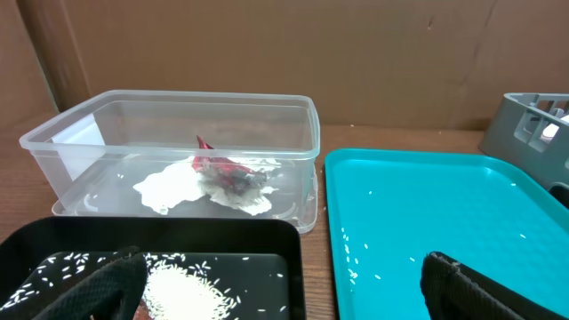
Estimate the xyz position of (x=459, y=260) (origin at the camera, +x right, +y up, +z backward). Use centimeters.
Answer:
(18.6, -10.6, -30.6)

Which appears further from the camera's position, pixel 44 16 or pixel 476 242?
pixel 44 16

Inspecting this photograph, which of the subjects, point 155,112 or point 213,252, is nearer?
point 213,252

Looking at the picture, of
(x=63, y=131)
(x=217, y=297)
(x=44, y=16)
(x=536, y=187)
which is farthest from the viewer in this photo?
(x=44, y=16)

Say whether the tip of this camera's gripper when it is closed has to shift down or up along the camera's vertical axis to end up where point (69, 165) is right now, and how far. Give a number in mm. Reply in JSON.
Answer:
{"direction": "up", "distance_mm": 29}

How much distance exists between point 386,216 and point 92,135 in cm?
41.5

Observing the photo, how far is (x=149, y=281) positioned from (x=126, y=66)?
491 millimetres

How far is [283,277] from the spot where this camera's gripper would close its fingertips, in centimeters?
20.3

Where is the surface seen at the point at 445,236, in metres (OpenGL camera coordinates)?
(0.188, -0.088, -0.335)

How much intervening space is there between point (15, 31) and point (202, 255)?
2.111ft

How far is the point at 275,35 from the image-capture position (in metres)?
0.54

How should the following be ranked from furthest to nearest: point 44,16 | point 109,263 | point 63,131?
point 44,16, point 63,131, point 109,263

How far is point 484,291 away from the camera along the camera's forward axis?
6.8 centimetres

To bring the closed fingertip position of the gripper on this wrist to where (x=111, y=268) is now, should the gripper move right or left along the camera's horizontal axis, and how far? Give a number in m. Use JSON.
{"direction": "left", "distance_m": 0.046}

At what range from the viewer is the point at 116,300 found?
81 millimetres

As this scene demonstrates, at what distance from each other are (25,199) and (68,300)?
17.03 inches

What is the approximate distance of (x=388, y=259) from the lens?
30.5cm

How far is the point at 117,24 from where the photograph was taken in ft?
1.82

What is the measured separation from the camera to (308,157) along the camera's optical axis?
0.929 ft

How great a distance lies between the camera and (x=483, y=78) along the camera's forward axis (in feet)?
1.84

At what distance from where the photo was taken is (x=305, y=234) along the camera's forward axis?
0.34 metres

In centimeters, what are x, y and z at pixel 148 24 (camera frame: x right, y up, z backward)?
(-26.2, 26.2, -54.8)

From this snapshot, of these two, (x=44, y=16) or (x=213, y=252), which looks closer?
(x=213, y=252)

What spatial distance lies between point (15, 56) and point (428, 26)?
2.645 feet

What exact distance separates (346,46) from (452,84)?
22.8cm

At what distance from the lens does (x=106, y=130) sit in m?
0.43

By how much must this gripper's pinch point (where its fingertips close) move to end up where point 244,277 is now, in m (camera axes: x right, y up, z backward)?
(-0.039, -0.080, -0.184)
